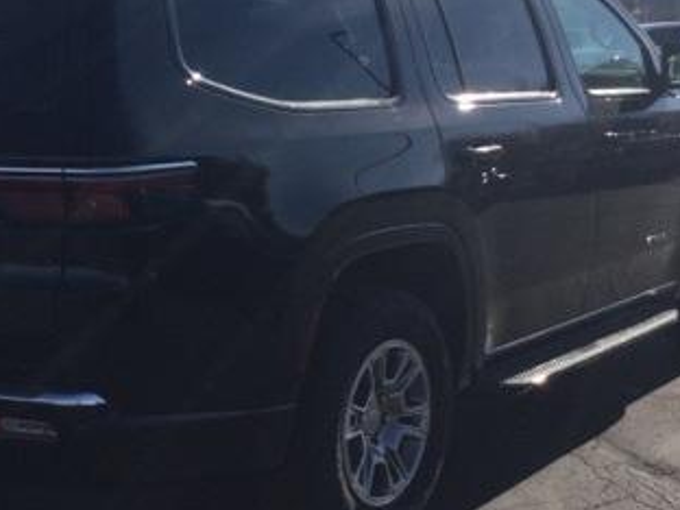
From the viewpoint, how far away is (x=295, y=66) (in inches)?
150

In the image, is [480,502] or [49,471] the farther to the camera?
[480,502]

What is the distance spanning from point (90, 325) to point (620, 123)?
305 centimetres

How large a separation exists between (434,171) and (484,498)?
4.30 ft

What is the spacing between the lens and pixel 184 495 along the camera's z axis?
15.2 feet

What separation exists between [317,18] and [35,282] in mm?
1356

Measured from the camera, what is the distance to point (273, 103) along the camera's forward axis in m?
3.63

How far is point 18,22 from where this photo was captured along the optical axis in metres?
3.35

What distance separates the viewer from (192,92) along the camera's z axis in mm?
3377

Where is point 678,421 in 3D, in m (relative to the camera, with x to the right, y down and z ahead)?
(1.47, 0.72, 5.63)

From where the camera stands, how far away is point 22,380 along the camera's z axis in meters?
3.26

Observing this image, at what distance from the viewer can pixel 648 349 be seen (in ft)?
22.8

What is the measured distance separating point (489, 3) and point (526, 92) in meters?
0.39

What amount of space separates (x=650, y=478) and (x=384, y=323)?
153cm

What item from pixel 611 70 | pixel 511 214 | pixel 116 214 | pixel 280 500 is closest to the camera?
pixel 116 214

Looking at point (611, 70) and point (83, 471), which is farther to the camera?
point (611, 70)

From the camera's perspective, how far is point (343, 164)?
378 centimetres

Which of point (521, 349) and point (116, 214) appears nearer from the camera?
point (116, 214)

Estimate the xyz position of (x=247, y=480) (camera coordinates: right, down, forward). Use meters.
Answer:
(-0.28, 0.67, 3.77)

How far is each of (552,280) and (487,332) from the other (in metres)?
0.54

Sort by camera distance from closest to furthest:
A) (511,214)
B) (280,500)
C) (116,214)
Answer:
(116,214) < (280,500) < (511,214)

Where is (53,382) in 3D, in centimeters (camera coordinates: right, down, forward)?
(-75, 33, 323)

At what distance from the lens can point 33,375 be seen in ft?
10.6
